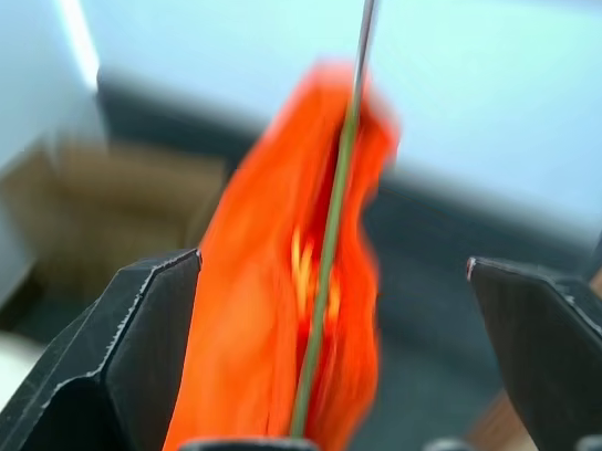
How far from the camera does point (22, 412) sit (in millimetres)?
55

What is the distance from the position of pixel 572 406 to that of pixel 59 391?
0.077 m

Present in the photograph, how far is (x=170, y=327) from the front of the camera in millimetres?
81

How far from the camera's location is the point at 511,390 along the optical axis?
0.085 meters

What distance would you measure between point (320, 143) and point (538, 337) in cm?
8.9

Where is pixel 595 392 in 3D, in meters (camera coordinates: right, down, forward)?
(0.045, 0.025, 0.064)

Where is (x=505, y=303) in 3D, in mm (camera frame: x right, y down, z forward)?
(43, 16, 90)

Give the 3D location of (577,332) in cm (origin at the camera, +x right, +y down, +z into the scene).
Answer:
(4.4, 1.7, 6.8)

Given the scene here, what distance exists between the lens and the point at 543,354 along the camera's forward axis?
76mm

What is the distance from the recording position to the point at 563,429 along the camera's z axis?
2.77 inches

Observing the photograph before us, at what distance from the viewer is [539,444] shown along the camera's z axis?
76 millimetres

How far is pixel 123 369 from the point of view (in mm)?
62

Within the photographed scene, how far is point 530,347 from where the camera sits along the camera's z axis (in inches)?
3.14

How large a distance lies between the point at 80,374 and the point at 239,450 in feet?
0.078

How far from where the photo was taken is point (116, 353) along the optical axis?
0.202ft

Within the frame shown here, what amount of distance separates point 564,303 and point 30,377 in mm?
82
